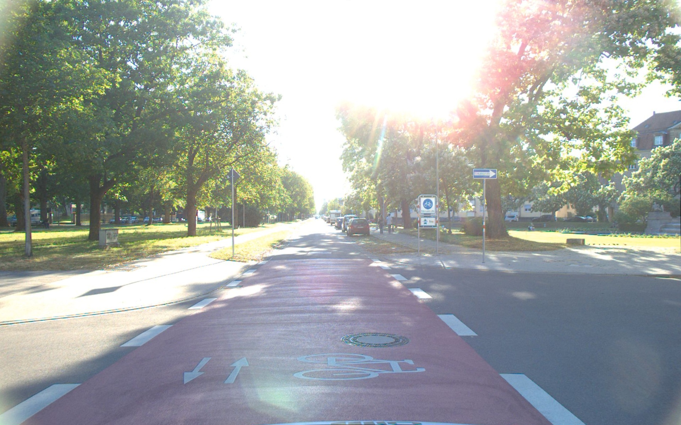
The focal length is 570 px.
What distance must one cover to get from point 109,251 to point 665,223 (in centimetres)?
7830

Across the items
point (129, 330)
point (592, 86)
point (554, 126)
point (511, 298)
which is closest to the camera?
point (129, 330)

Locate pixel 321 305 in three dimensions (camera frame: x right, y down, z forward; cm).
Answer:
(-42, 157, 979)

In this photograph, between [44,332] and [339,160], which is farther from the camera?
[339,160]

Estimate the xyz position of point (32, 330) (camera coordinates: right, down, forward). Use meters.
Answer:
(-4.45, 1.65, 8.12)

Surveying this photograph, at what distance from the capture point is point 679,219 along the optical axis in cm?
7914

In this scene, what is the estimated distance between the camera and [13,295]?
36.4 ft

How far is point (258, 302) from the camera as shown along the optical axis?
10.4 meters

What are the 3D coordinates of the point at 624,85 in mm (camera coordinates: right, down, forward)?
(13780, -5834, 28349)

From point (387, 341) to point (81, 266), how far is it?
12154mm

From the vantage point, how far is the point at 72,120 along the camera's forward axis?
15865mm

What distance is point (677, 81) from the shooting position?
22.3 metres

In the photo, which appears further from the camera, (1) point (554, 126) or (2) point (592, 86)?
(2) point (592, 86)

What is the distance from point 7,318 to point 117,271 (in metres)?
6.17

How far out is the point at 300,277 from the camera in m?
14.7

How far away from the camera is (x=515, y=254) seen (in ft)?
68.1

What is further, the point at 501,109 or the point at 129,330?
the point at 501,109

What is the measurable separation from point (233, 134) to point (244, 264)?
16161mm

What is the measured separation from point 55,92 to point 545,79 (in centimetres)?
2110

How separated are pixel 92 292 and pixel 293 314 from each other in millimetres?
5153

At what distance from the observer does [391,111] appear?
2755 centimetres

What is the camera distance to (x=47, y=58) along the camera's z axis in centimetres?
1571

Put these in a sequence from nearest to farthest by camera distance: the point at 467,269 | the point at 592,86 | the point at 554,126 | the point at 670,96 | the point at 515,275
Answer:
the point at 515,275 < the point at 467,269 < the point at 554,126 < the point at 670,96 < the point at 592,86
